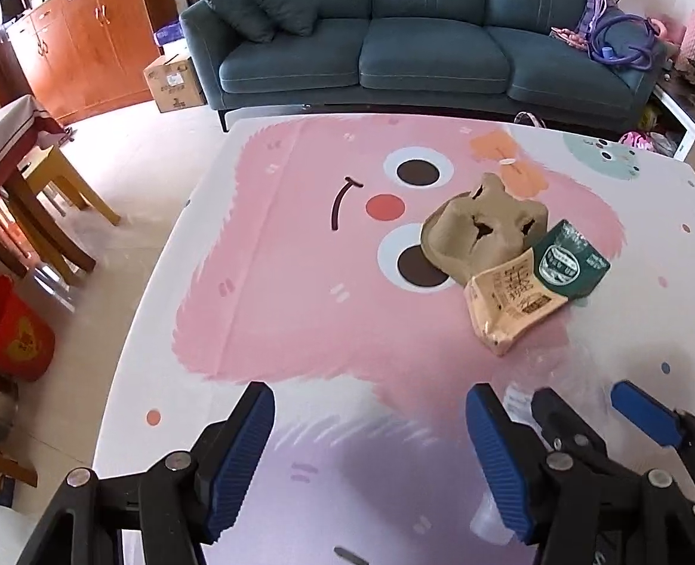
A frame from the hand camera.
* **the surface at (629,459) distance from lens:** 0.170 meters
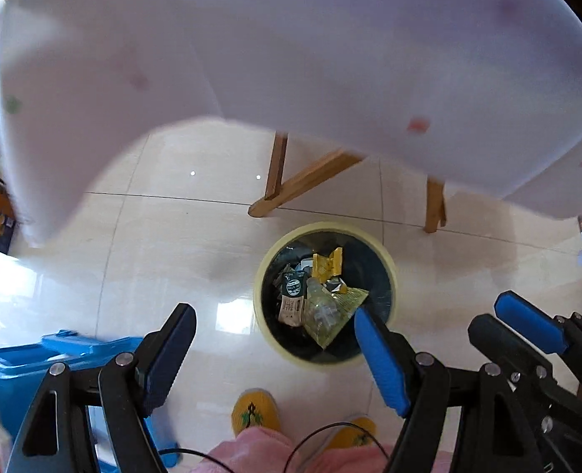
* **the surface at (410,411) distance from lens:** 0.059 meters
